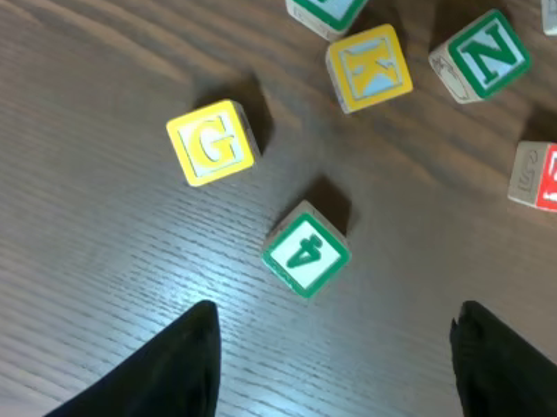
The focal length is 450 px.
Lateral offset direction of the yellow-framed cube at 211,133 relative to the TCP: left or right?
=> Pretty sure it's left.
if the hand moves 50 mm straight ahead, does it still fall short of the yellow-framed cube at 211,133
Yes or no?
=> yes
